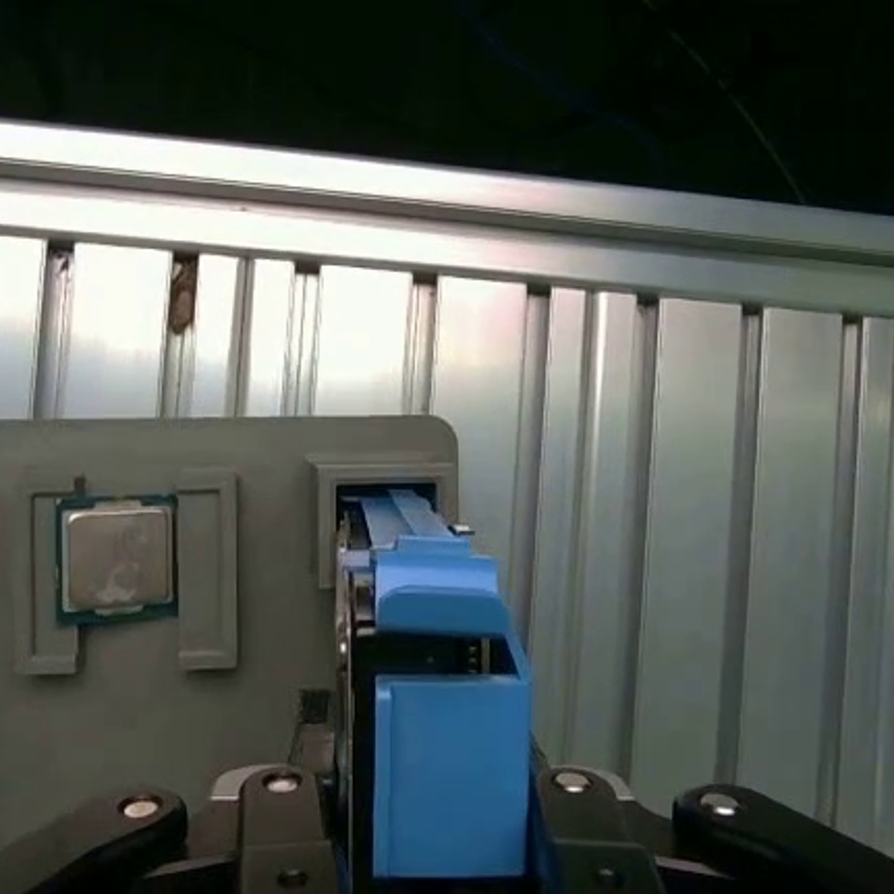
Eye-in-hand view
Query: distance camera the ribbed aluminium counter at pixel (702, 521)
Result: Roughly 29.0 centimetres
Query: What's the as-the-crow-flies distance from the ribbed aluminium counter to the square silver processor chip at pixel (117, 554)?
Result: Roughly 19.9 centimetres
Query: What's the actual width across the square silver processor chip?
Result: Roughly 3.2 centimetres
